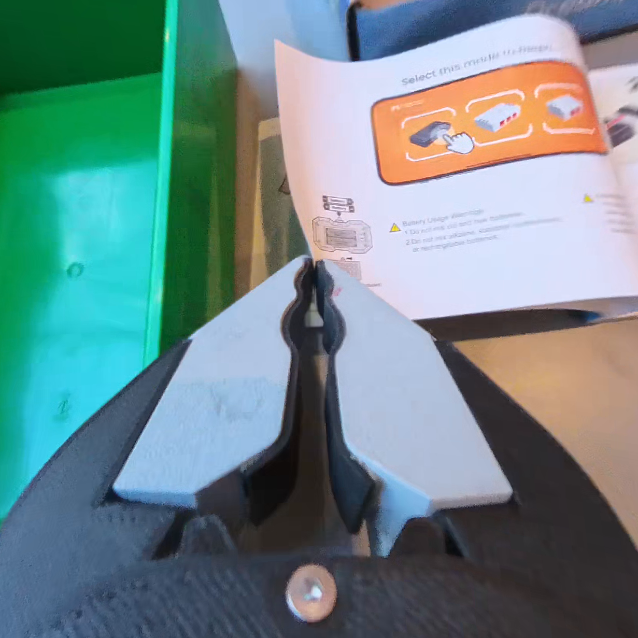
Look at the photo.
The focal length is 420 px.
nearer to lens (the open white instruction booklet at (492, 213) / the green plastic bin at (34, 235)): The open white instruction booklet
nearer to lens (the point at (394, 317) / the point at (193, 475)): The point at (193, 475)
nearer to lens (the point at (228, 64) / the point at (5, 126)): The point at (228, 64)
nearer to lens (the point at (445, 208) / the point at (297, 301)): The point at (297, 301)
